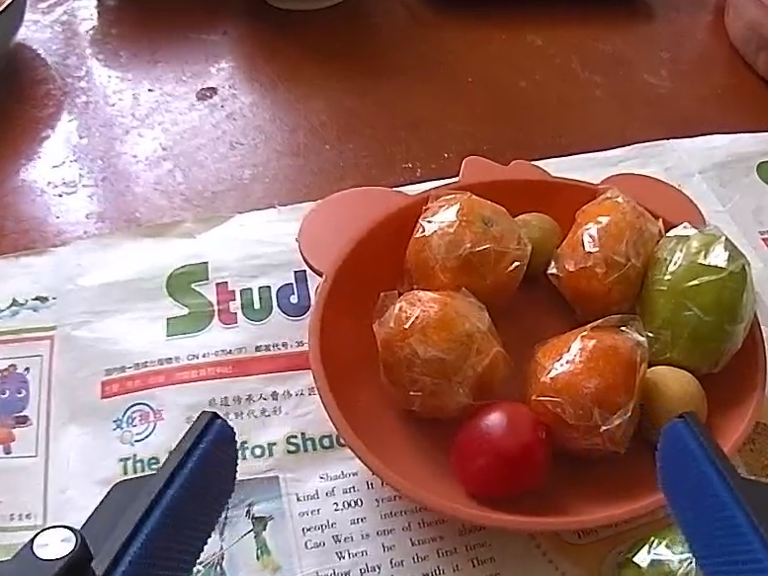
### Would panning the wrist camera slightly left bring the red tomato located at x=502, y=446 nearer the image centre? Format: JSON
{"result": "no"}

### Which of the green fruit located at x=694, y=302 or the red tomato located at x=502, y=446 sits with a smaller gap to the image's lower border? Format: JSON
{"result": "the red tomato"}

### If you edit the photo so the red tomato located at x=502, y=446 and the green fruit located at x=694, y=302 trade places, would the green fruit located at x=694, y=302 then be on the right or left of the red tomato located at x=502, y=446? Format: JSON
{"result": "left"}

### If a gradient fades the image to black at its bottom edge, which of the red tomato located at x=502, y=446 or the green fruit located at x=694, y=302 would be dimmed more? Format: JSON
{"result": "the red tomato"}

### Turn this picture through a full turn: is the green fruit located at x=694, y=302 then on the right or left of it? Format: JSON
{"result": "right"}

